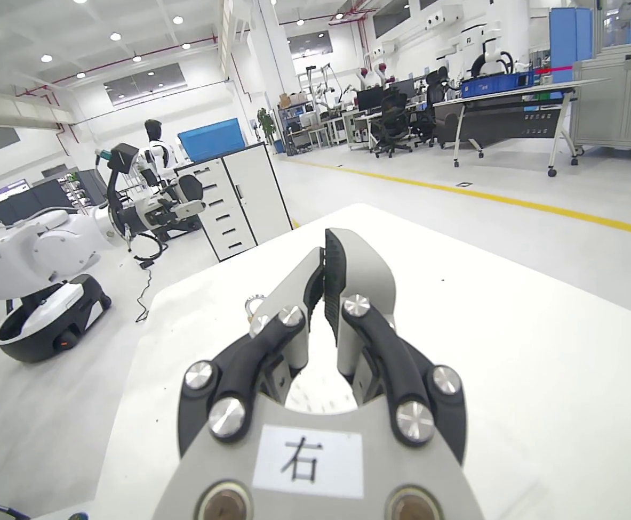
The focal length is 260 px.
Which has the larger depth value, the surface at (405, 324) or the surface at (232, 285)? surface at (232, 285)
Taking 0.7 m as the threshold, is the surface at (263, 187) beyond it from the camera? yes
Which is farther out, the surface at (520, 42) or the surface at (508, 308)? surface at (520, 42)
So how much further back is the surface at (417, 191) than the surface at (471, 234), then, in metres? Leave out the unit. 0.7
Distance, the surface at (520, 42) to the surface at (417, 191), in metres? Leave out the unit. 3.7
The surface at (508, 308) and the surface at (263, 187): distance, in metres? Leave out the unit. 1.6
